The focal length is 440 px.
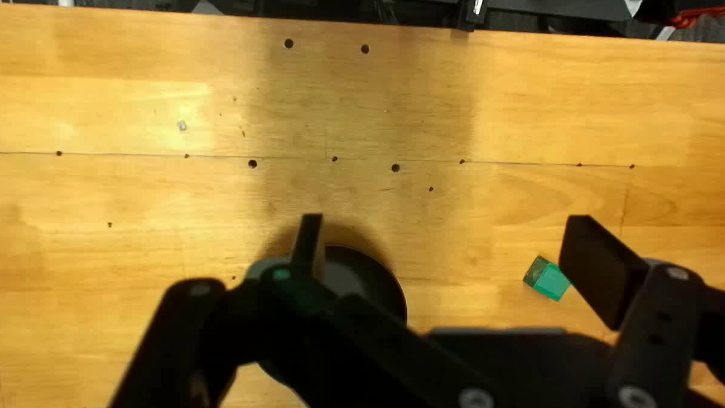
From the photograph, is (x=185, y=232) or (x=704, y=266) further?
(x=704, y=266)

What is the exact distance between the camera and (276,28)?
469mm

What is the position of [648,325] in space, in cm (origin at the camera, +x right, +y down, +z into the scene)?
(5.7, 2.4, 8.7)

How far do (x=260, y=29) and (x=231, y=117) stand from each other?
0.10 metres

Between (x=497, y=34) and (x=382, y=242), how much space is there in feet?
0.88

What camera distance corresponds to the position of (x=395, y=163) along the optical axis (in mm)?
503

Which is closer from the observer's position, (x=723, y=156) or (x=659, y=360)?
(x=659, y=360)

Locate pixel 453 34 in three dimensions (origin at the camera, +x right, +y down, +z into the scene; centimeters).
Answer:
(10.0, -18.6, 48.8)

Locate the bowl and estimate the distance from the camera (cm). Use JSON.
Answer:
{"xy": [375, 281], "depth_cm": 51.1}

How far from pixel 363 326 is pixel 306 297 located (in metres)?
0.02

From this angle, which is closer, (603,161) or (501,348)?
(501,348)

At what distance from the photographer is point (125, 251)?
0.49 m

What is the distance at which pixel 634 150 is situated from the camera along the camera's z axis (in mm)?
526

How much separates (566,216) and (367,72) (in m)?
0.29

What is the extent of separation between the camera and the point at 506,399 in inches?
2.73

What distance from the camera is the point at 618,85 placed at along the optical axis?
1.683 ft

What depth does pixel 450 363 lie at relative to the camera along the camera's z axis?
0.241 ft

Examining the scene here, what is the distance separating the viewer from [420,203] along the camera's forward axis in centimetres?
51.4

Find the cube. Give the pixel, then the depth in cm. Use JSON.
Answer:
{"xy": [547, 279], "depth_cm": 53.0}
